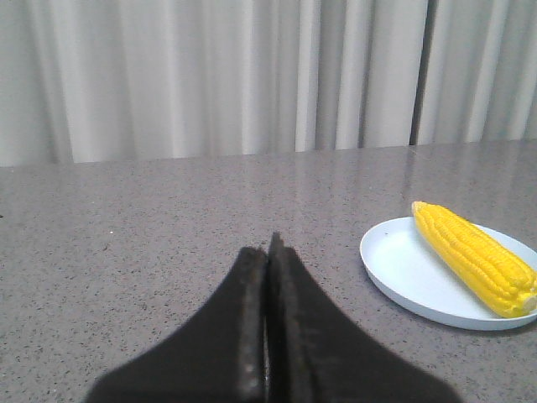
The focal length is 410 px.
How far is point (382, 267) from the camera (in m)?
0.431
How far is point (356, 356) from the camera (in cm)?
6.8
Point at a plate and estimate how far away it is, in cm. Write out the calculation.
Location: (407, 270)
Opposite edges: (366, 232), (496, 329)
Apparent span = √((496 − 366)² + (329 − 232)²) = 162 px
Actual span ≈ 15.8 cm
Distance = focal length × actual span ÷ apparent span = 410 × 15.8 ÷ 162 = 40.0 cm
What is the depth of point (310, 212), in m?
0.562
